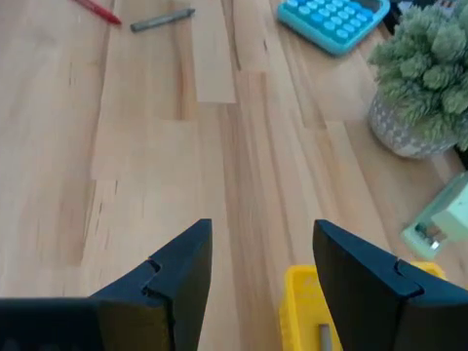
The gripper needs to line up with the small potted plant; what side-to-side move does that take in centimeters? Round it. 17 cm right
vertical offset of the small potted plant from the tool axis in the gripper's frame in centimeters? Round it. 5 cm up
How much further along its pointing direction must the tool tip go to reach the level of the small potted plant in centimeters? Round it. ~17 cm
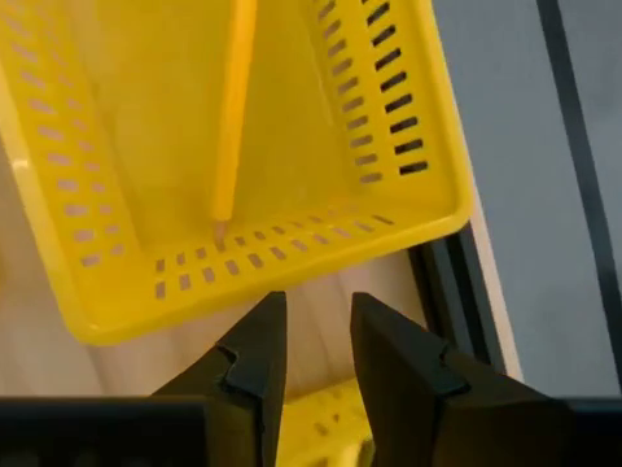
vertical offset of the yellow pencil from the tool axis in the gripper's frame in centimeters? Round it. 7 cm up
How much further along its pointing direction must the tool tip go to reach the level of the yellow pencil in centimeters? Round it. ~5 cm
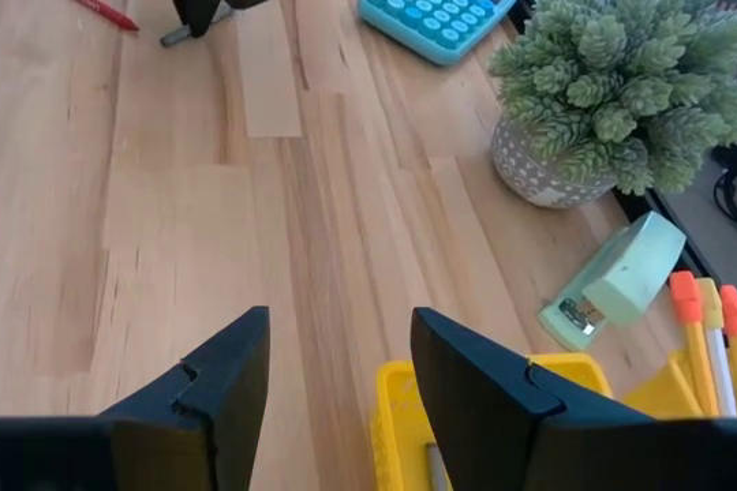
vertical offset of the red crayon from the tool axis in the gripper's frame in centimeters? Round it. 10 cm up
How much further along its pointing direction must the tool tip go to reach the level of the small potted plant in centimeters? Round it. ~16 cm
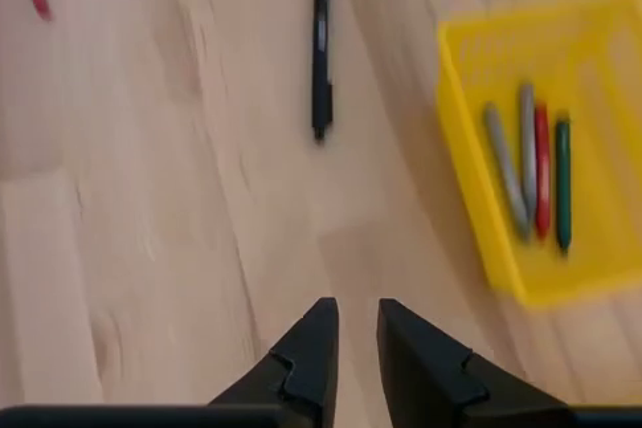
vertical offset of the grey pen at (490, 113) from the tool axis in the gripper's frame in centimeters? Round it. 4 cm up
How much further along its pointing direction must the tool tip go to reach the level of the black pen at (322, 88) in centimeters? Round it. ~19 cm
